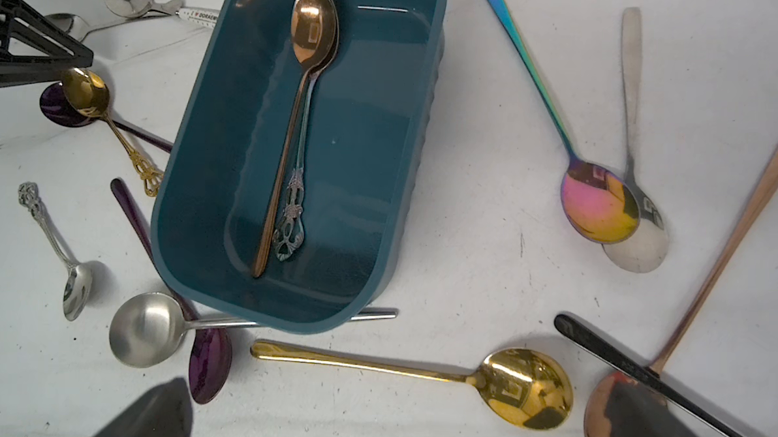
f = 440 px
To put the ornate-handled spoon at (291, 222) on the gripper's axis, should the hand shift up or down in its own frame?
Move the gripper down.
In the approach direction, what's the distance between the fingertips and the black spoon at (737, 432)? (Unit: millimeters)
Close to 83 mm.
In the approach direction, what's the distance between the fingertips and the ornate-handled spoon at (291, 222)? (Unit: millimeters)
Close to 208 mm.
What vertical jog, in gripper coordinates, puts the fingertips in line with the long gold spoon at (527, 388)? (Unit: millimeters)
Shift 122 mm down.
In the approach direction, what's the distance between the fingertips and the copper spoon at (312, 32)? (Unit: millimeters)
Close to 283 mm.
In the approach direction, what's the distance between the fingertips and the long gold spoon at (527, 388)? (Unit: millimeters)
Close to 99 mm.
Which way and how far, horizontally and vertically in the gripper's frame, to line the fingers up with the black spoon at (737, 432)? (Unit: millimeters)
Move 177 mm to the right and 133 mm down.
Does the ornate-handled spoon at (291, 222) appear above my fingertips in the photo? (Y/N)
Y.
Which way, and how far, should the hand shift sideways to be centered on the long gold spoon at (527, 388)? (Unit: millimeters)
Something like 70 mm to the right.
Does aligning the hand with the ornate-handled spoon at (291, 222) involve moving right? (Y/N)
N.
